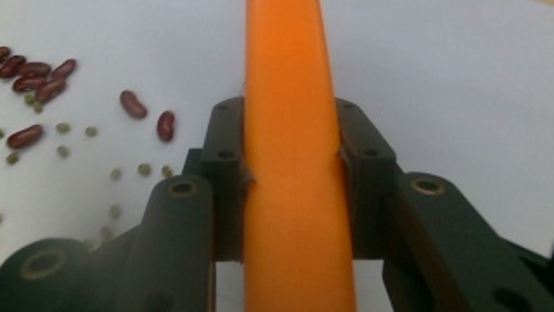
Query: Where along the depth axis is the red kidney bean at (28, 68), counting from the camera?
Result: The red kidney bean at (28, 68) sits about 7.6 in away.
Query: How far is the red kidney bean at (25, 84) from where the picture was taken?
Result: About 7.4 in.
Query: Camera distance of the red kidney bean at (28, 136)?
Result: Its depth is about 6.7 in.
